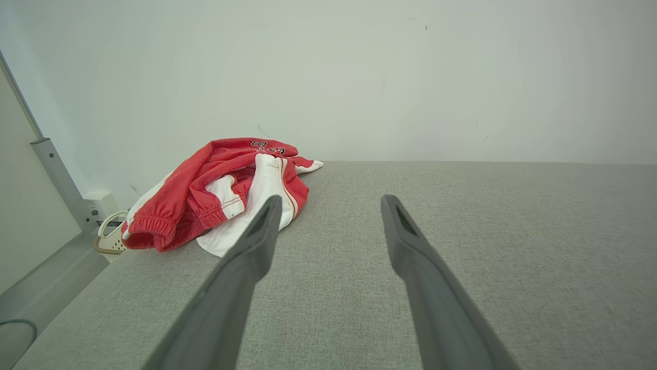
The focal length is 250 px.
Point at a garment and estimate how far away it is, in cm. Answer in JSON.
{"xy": [201, 194], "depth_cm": 26.2}
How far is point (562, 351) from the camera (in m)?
0.16
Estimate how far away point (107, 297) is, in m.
0.23
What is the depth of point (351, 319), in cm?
19.3
